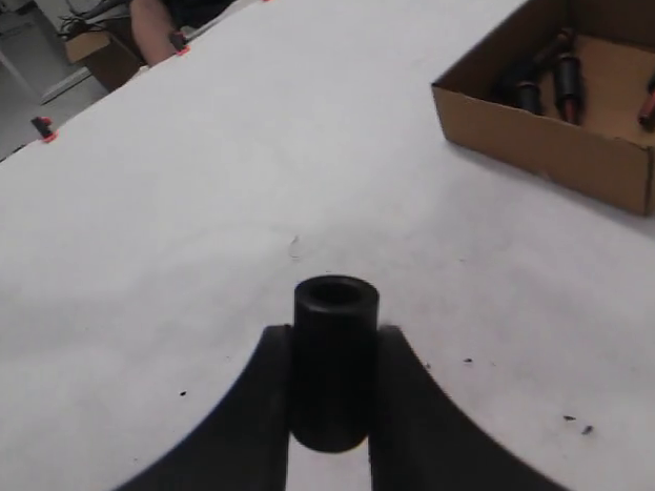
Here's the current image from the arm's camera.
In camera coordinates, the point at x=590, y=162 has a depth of 28.3 centimeters.
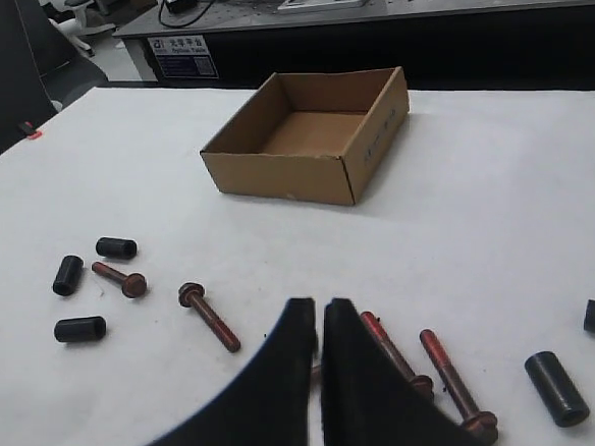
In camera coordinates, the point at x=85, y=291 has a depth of 44.2 centimeters.
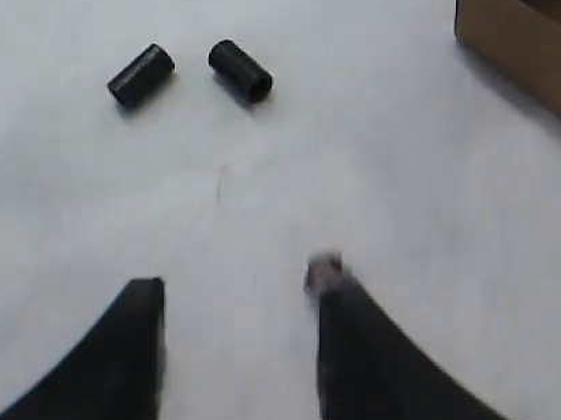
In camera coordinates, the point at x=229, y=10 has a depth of 35.2 centimeters.
